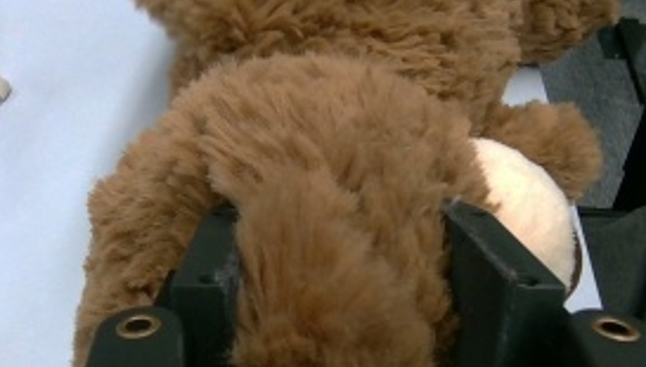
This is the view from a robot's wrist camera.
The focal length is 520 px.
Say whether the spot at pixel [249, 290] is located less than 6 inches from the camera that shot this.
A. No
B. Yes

B

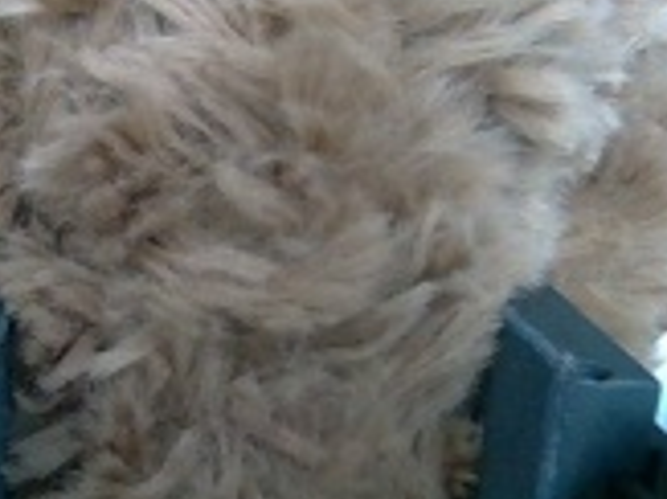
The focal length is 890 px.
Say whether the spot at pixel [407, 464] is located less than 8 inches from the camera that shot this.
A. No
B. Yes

B

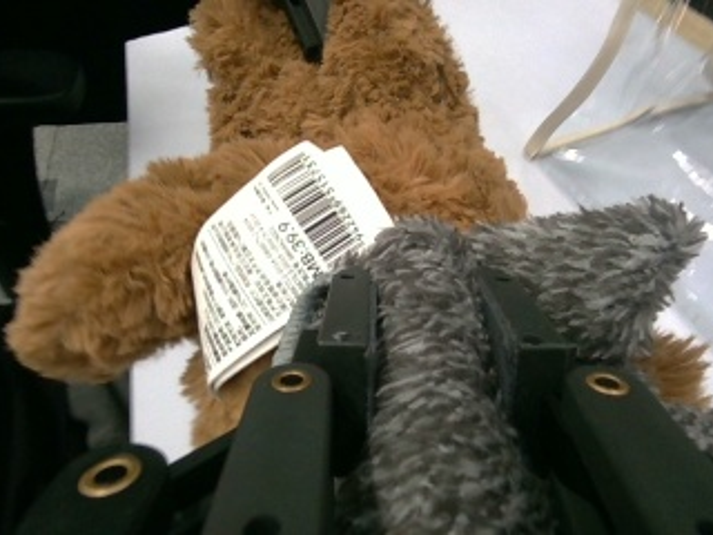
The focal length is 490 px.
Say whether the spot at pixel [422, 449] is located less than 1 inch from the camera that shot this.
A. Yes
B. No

B

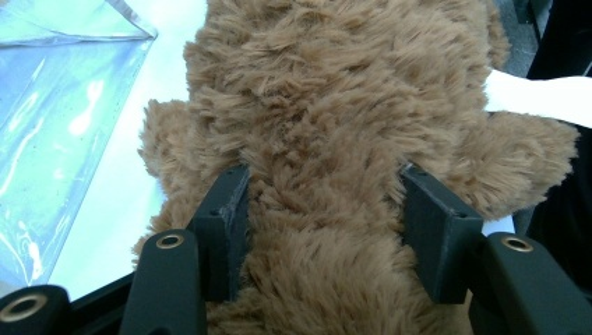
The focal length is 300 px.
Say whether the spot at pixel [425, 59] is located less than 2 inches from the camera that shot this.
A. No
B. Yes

A

